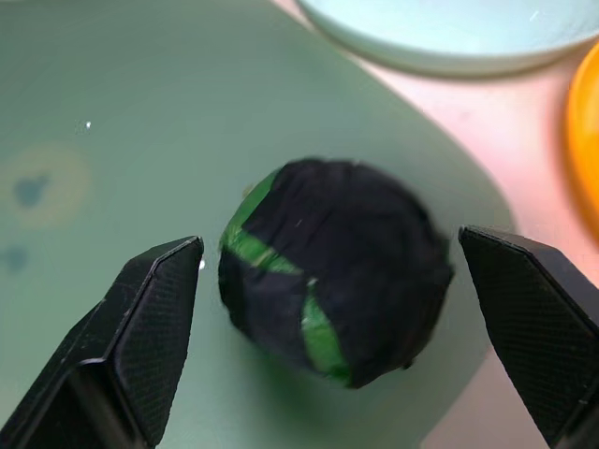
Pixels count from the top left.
Prompt: Range to the surface at (138,330)?
Response: About 6.4 cm.

Prompt: Need to know if the surface at (415,325) is further from the camera than the surface at (346,45).
Response: Nope.

Prompt: Distance from the surface at (102,369) to the surface at (293,26)?
Response: About 20.9 cm.

Prompt: Work out whether the surface at (102,369) or the surface at (269,279) is the more distant one.
Response: The surface at (269,279).

Prompt: Tell me the distance from the camera to the surface at (476,152).
Response: About 16.6 cm.

Prompt: How far away from the viewer does the surface at (293,26) sit?
Response: About 21.2 cm.

Prompt: Say how far the surface at (138,330) is from the surface at (346,45).
Response: About 18.8 cm.

